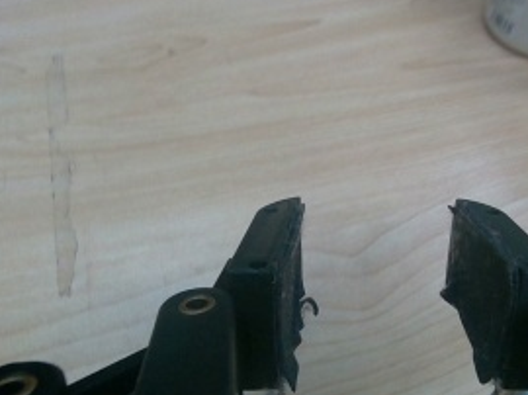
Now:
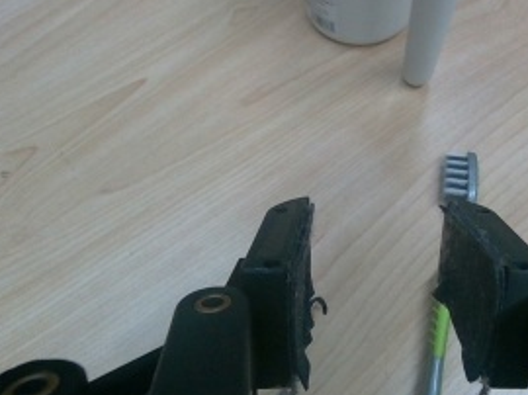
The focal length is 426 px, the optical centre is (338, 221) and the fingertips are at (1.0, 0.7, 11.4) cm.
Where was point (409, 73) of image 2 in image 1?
out of view
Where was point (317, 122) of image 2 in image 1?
[470, 103]
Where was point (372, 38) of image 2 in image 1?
out of view
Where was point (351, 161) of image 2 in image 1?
[495, 145]
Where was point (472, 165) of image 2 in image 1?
out of view
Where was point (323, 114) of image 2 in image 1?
[477, 99]
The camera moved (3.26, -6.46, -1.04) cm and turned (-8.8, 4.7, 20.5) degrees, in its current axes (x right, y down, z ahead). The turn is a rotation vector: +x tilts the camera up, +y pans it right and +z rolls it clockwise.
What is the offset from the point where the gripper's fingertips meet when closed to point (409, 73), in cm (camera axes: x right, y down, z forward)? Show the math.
Match in image 1: out of view, so can't triangulate
Estimated depth ≈ 23.7 cm
Right of the camera = (x - centre x) × depth / focal length = (409 - 338) × 23.7 / 426 = 4.0 cm
Down from the camera = (y - centre y) × depth / focal length = (73 - 221) × 23.7 / 426 = -8.2 cm
From the fingertips = (right, down, depth) - fingertips = (4.0, -8.2, 23.7) - (1.0, 0.7, 11.4) = (3.0, -8.9, 12.3) cm
Between the fingers? no
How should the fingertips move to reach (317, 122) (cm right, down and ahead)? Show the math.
Match in image 1: (470, 103)
Lens distortion: small
Corrected for the turn = (470, 103) rotated by (8.8, -4.7, -20.5) degrees = (377, -2)
Disparity in y = -2 - 122 = -124 px
Pixels from centre = -2 - 221 = -223 px
Depth = (focal length × move down - pixels from centre × move ahead) / disparity = (426 × (-6.46) - (-223) × (-1.04)) / (-124) = (-2751.96 - 231.92) / (-124) = -2983.88 / (-124) = 24.1 cm
Right of the camera = (x - centre x) × depth / focal length = (317 - 338) × 24.1 / 426 = -1.2 cm
Down from the camera = (y - centre y) × depth / focal length = (122 - 221) × 24.1 / 426 = -5.6 cm
From the fingertips = (right, down, depth) - fingertips = (-1.2, -5.6, 24.1) - (1.0, 0.7, 11.4) = (-2.2, -6.3, 12.7) cm
Between the fingers? no
